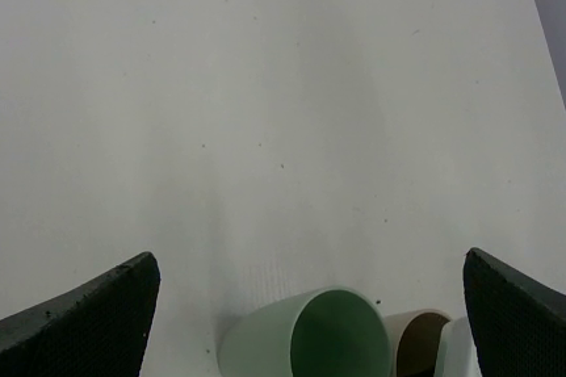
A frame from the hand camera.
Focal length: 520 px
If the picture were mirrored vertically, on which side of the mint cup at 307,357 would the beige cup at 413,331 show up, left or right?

Right

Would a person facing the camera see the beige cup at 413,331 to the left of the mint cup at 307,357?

Yes

